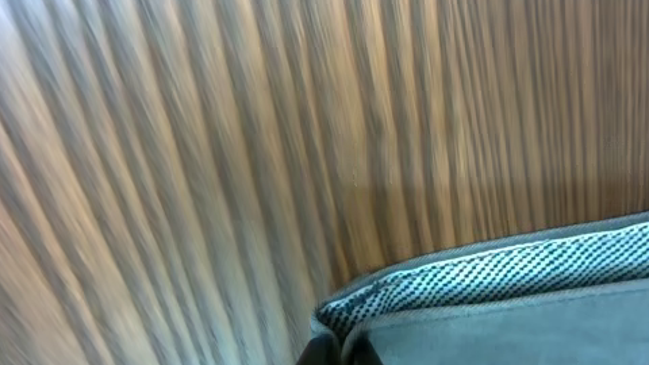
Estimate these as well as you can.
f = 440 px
### Can you tell how far the surface at column 277, row 104 is from the camera? I need it in inches. Roughly is fine.
It's roughly 4 in from the lens.

### What's the z-distance of the surface at column 92, row 322 from the camera? I need it in inches. Roughly is fine.
I'd say 4 in.

### What depth would a depth sensor at the camera report for the surface at column 436, row 60? I need it in inches. Roughly is fine.
Approximately 4 in.

### depth from camera for the surface at column 629, row 129
I need it in inches. Roughly is fine.
The camera is 4 in from the surface at column 629, row 129.

### Camera-to-surface at column 114, row 335 range? I need it in inches. Roughly is fine.
I'd say 5 in.

